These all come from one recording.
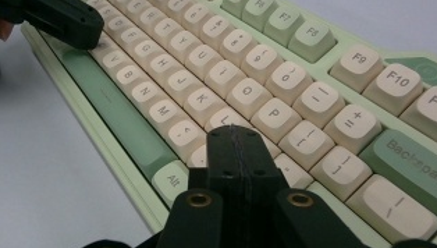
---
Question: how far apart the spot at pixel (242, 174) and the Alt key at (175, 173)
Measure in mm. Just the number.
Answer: 76

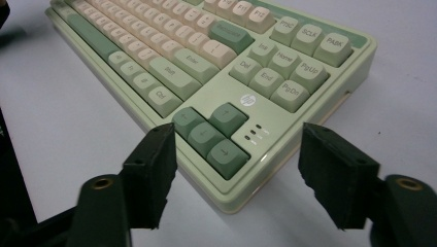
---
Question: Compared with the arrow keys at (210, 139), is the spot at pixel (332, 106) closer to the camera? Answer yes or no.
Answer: No.

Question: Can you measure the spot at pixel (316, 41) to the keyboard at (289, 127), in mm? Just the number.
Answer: 67

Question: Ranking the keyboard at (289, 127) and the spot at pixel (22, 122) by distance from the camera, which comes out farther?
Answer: spot at pixel (22, 122)

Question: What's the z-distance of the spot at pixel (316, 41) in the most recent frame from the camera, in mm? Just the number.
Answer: 152

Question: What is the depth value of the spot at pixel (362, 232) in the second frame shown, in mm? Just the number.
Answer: 117

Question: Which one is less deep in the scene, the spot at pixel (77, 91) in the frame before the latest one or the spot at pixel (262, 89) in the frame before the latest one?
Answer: spot at pixel (262, 89) in the frame before the latest one

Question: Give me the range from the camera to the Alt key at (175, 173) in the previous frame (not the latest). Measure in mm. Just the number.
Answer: 139

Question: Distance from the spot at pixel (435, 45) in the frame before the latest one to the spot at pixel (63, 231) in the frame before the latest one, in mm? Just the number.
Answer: 243

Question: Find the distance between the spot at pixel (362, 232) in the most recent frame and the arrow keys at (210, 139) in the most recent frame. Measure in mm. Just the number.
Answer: 95

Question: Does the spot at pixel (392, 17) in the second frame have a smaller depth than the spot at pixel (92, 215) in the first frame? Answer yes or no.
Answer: No.

